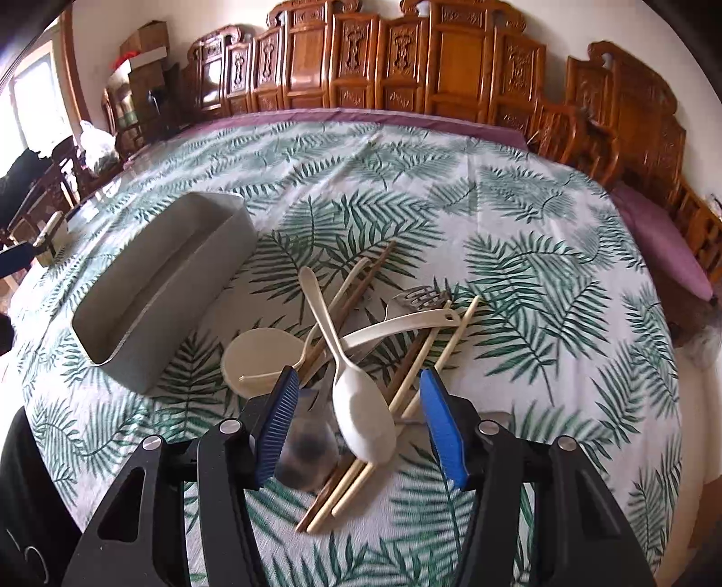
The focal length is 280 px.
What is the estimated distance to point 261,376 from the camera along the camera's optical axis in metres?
0.16

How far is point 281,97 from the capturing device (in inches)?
42.84

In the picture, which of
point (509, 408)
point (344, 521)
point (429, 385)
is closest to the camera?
point (429, 385)

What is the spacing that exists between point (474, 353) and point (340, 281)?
0.411 feet

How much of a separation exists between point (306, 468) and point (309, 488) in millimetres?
14

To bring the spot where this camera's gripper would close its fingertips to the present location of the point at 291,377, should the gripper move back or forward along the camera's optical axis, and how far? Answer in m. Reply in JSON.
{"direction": "back", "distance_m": 0.018}

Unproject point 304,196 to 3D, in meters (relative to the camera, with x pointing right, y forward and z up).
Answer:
(-0.069, 0.331, 0.138)

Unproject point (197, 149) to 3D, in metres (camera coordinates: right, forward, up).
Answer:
(-0.415, 0.544, 0.400)

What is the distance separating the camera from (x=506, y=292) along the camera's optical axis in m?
0.23

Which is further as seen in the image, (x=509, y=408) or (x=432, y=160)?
(x=432, y=160)

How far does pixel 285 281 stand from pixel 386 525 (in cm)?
20.8

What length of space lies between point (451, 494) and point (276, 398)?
0.412 ft

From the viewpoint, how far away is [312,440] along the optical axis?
0.15 m

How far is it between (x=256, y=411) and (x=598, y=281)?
1.135 ft

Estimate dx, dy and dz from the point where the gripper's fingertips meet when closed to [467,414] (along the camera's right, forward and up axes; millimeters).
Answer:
(35, -46, 0)

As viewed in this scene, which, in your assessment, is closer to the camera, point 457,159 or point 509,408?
point 509,408

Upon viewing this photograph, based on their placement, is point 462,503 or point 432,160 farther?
point 432,160

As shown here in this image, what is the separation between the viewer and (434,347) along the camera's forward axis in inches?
7.78

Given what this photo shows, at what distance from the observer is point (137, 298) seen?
9.47 inches

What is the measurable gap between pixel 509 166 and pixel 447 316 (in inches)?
14.34

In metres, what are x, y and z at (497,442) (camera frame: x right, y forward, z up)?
(0.040, 0.066, -0.040)

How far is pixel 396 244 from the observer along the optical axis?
0.870ft

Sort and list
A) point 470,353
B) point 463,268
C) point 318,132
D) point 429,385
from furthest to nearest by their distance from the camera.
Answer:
point 318,132 → point 463,268 → point 470,353 → point 429,385

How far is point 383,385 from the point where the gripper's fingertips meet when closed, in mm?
58

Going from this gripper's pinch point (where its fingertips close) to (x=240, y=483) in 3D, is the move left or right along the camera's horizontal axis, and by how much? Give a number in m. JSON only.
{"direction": "left", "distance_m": 0.033}

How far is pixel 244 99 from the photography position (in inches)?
44.91

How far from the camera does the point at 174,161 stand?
521mm
